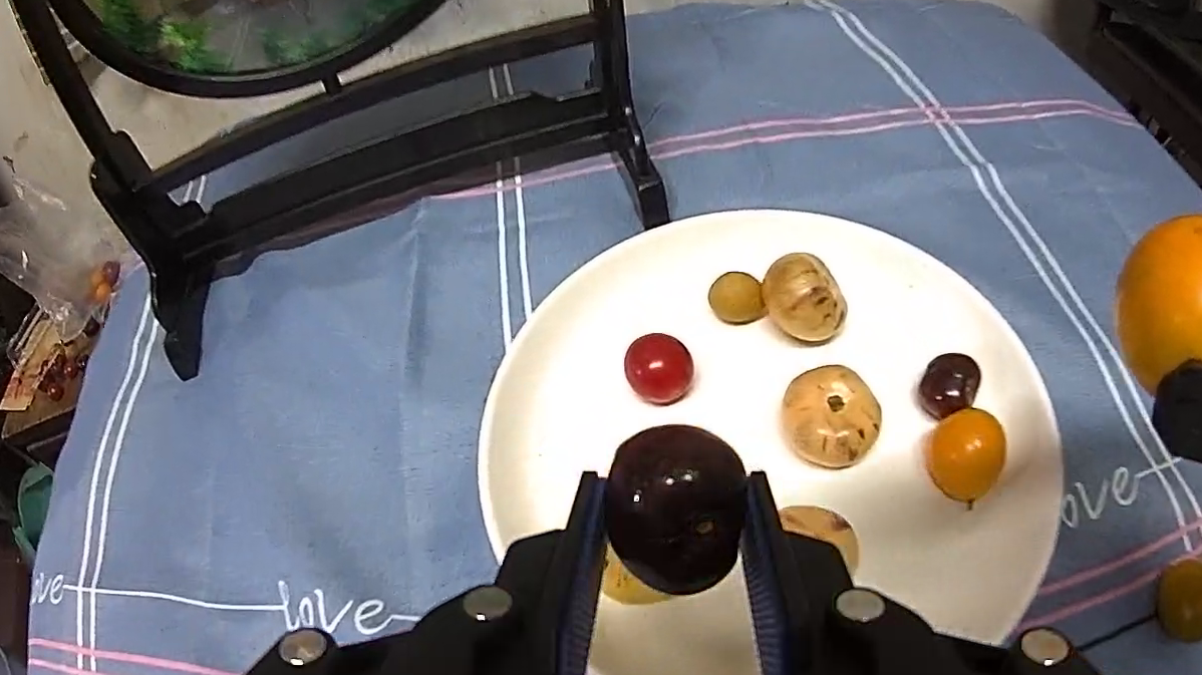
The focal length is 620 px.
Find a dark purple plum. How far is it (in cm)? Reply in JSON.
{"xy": [678, 488], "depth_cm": 10.5}
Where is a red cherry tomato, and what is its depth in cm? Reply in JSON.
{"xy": [656, 361], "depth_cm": 27.5}
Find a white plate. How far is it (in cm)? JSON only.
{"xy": [561, 406], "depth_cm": 28.1}
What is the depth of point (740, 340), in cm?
30.8
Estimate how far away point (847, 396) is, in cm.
25.5
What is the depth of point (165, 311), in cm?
31.1
